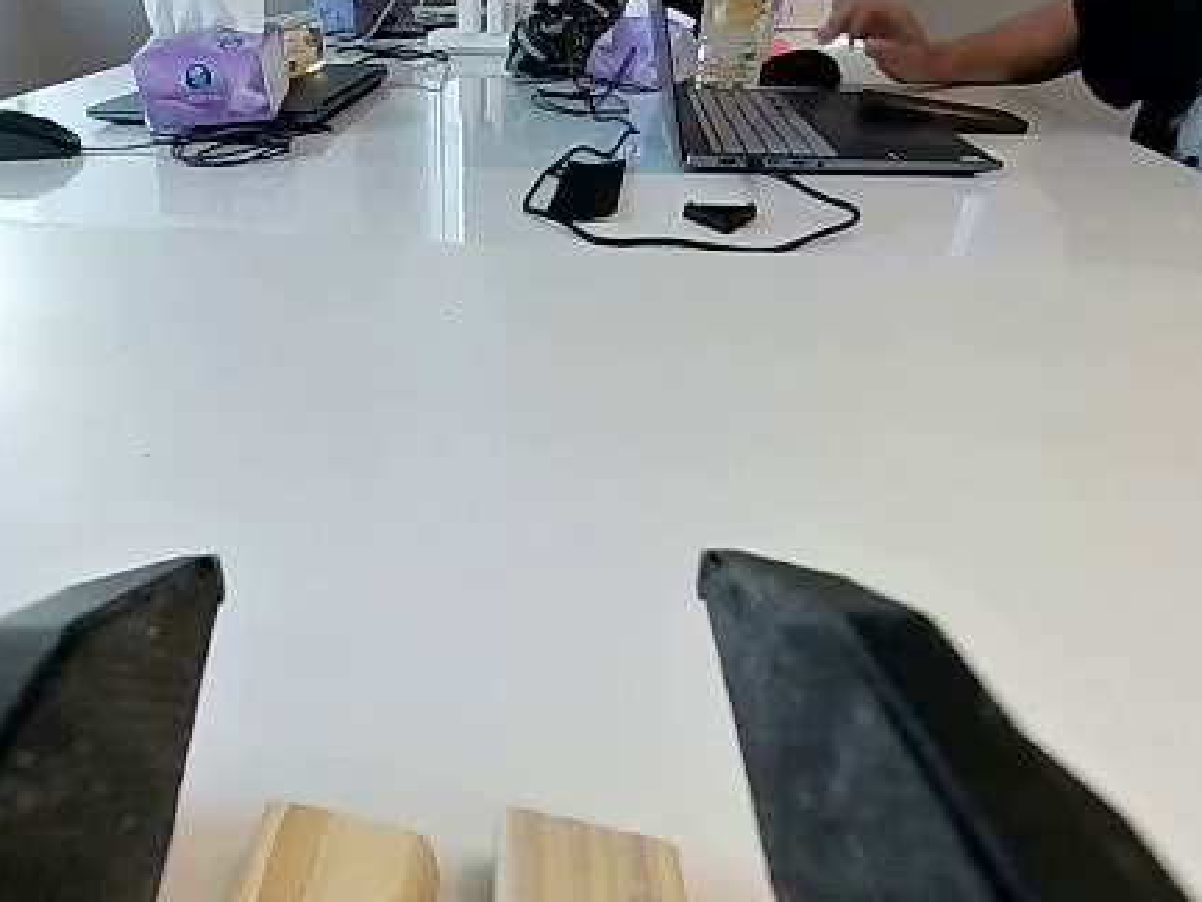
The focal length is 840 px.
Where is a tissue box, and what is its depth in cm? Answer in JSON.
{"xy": [218, 76], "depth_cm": 72.8}
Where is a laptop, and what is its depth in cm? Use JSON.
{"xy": [724, 129], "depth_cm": 69.1}
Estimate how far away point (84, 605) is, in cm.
7.6
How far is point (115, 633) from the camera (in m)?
0.076
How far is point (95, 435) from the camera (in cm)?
32.5
